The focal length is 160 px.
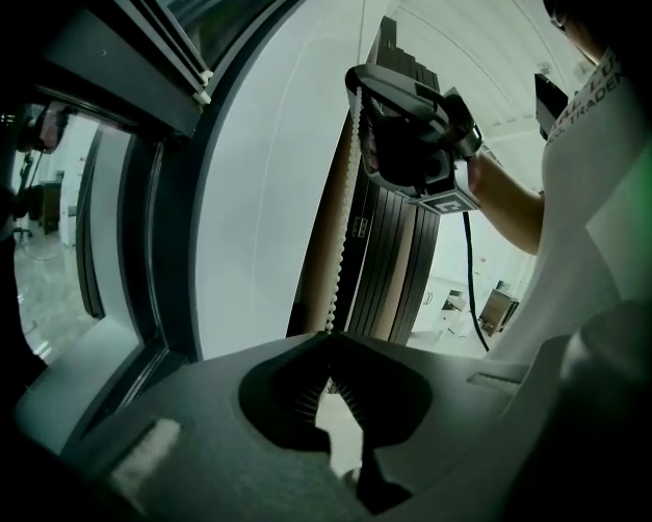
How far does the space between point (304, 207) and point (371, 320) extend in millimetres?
533

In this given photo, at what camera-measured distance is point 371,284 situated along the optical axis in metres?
0.574

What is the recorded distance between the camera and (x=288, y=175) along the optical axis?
0.284 meters

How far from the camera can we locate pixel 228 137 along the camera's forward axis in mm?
236

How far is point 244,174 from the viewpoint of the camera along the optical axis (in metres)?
0.267

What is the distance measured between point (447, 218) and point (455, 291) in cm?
83.4

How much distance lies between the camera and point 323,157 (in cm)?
28.8

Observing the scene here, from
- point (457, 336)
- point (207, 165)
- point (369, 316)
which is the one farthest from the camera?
point (457, 336)

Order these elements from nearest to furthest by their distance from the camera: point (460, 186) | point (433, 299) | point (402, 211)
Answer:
point (460, 186)
point (402, 211)
point (433, 299)

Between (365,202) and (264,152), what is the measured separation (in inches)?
10.23

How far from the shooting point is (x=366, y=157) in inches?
5.65

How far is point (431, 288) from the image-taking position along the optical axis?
1268mm

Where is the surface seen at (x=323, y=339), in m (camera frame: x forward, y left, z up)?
(0.095, 0.001, -0.050)

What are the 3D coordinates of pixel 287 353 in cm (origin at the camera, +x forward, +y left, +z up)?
(7.3, 2.0, -4.8)

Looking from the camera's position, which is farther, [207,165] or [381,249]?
[381,249]

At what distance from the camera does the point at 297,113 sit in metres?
0.247

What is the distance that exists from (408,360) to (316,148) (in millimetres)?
356

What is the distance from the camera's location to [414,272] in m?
0.594

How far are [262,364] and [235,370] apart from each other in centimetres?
1.2

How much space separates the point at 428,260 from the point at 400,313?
26.0 cm

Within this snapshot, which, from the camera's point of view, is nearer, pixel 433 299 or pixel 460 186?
pixel 460 186

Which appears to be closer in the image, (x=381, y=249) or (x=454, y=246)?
(x=381, y=249)

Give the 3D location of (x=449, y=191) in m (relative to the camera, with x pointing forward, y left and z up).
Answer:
(0.122, -0.121, 0.067)
